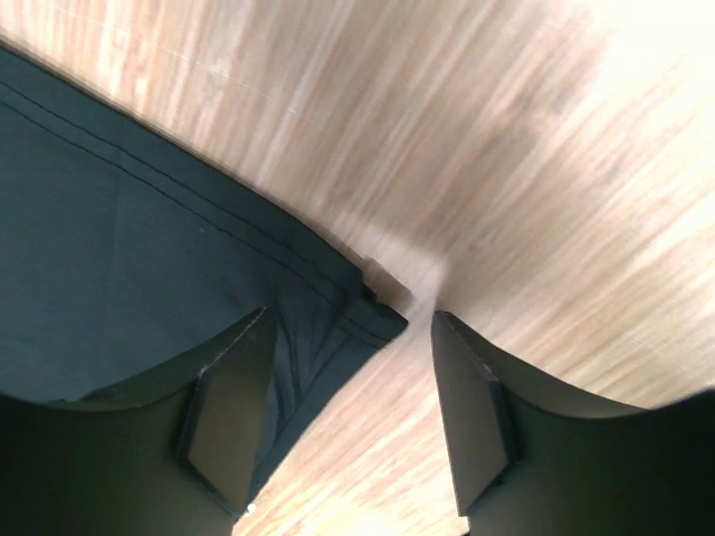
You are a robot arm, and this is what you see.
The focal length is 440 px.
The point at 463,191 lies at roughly 12.5 centimetres from the camera.
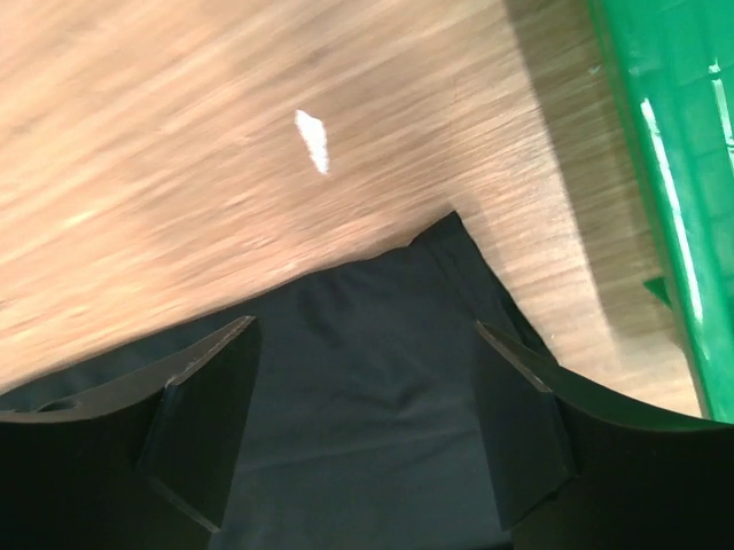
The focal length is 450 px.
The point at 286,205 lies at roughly 21.3 centimetres from the camera.
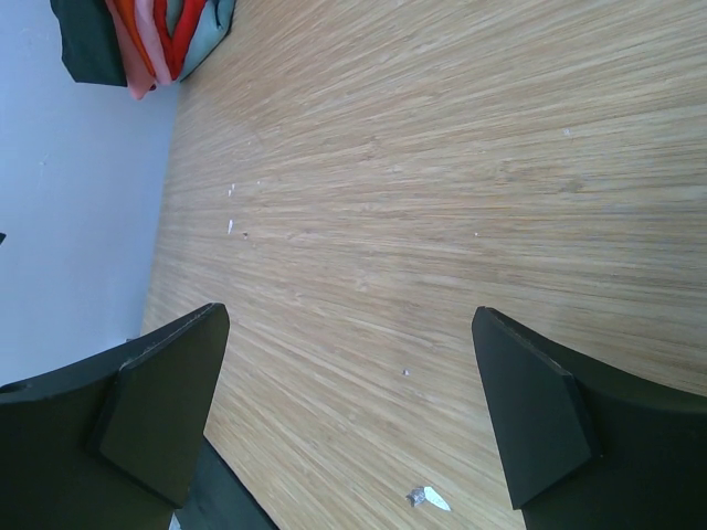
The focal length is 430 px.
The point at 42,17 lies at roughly 66.7 centimetres from the camera.
